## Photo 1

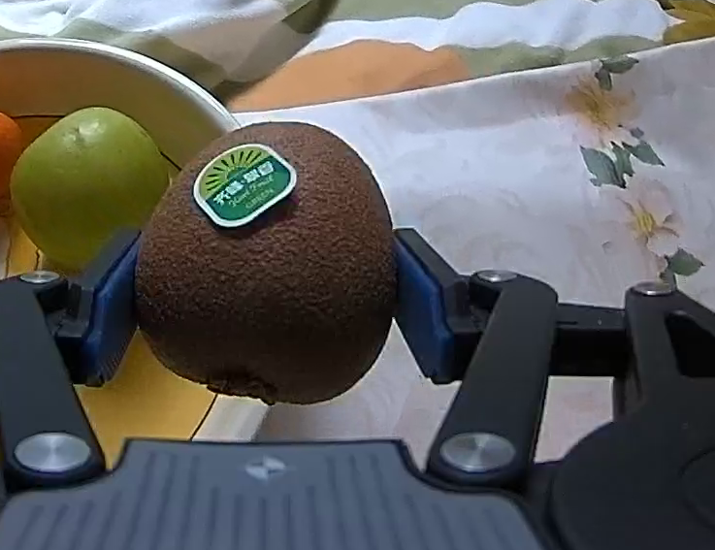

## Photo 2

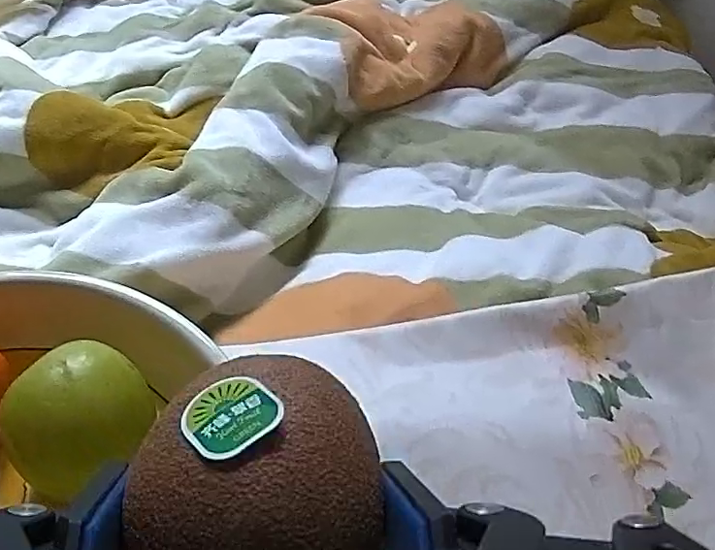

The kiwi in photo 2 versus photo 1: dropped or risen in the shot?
dropped
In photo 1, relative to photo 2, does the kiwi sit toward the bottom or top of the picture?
top
